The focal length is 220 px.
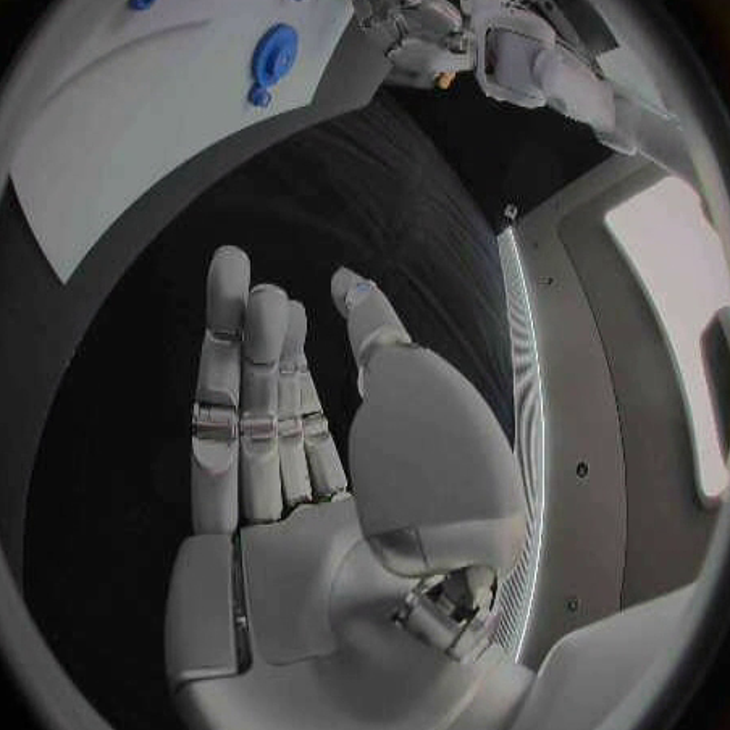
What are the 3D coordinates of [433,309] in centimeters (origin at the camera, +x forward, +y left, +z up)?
(103.9, -34.2, 22.2)

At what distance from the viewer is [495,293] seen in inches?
67.34

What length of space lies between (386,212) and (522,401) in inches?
57.28

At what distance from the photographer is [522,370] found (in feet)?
5.027

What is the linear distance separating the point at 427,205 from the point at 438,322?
28.61 inches

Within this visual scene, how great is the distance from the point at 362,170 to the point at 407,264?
1.555 ft

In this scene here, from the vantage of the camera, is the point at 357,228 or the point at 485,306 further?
the point at 485,306

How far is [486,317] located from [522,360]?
513mm

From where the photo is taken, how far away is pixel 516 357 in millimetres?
1596

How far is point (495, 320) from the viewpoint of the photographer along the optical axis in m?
1.551

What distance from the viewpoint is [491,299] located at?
1.616 meters

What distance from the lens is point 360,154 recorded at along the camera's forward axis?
39.26 inches

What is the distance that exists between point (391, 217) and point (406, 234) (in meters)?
0.105

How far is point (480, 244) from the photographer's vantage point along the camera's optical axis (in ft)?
5.846

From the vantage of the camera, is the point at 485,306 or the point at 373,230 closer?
the point at 373,230

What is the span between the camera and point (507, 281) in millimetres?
1990

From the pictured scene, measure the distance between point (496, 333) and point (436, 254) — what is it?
750 millimetres

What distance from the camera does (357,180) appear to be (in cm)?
92.0

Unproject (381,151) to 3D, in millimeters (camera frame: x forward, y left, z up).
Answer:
(1136, -125, 1096)

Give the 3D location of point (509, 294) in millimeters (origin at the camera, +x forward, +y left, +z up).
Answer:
(1918, -1489, 579)
